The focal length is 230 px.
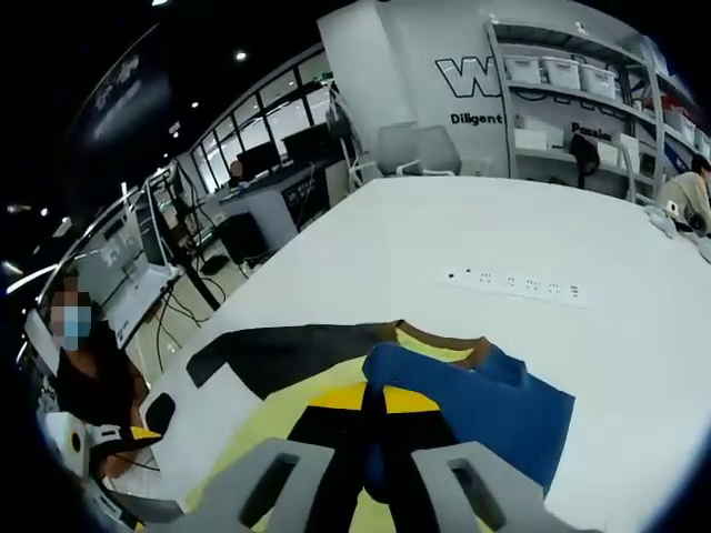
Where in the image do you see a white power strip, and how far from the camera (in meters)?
[511,283], 0.334 meters

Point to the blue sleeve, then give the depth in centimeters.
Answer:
[489, 405], 18.9 centimeters

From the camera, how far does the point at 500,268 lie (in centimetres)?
37.0

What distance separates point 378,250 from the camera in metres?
0.509

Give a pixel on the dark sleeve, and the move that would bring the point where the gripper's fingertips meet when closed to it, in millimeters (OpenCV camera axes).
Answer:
[289,355], offset (-131, 62, 197)

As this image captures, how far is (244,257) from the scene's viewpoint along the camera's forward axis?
235.4 centimetres

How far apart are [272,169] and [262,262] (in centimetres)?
122.2

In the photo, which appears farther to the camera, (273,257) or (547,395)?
(273,257)

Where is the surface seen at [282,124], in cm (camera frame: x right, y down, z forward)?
(-143.9, -255.5, 309.7)

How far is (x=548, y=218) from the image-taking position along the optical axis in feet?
1.490

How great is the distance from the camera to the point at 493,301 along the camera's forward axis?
0.320m

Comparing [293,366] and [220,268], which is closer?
[293,366]

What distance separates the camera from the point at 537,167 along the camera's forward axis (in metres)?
1.588

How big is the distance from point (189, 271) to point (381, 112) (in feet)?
6.974

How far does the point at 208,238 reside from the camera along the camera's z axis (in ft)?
10.994

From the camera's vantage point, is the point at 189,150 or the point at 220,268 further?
the point at 189,150

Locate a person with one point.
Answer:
[83,366]

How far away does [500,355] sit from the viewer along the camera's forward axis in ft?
0.797

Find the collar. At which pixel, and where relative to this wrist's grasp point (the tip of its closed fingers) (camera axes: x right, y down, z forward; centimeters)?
(444, 339), offset (8.8, 2.5, 16.2)

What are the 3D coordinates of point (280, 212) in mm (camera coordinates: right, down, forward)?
(-802, -594, 1955)

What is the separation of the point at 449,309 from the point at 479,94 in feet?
7.778

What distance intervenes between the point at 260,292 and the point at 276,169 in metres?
2.631
